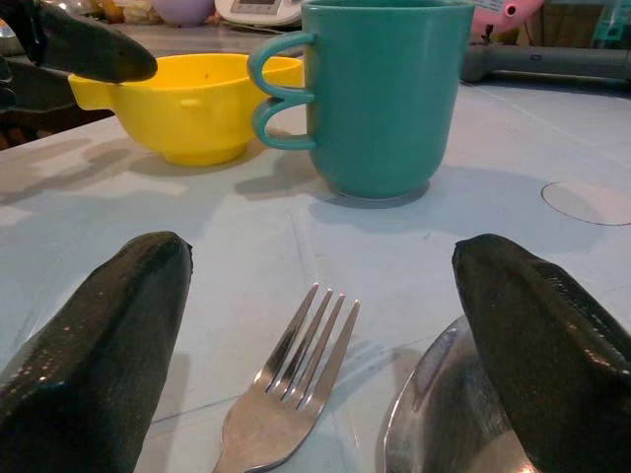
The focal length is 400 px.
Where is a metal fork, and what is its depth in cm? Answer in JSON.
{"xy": [286, 413], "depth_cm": 11.1}
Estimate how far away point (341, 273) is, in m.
0.165
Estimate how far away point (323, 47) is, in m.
0.175
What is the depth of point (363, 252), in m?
0.176
